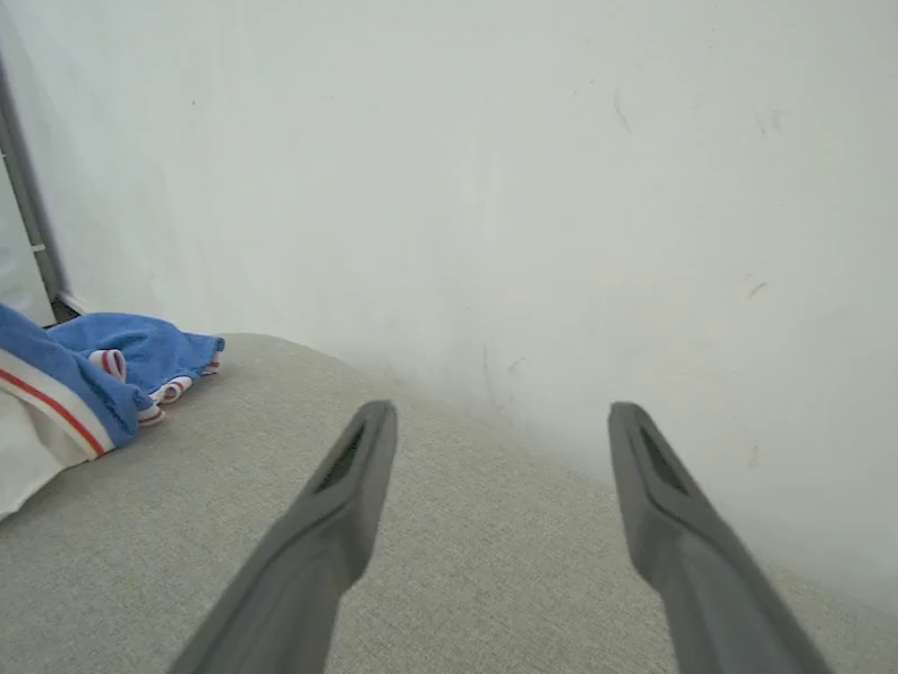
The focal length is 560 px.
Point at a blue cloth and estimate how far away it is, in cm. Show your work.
Location: (167, 355)
Opposite edges: (55, 326), (203, 371)
Apparent size = √((203 − 55)² + (371 − 326)²) = 155 px
True size ≈ 12.1 cm
Distance from the camera = focal length × true size / apparent size = 560 × 12.1 / 155 = 43.7 cm
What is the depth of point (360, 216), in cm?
60.4
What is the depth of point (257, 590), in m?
0.073
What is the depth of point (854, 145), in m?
0.305
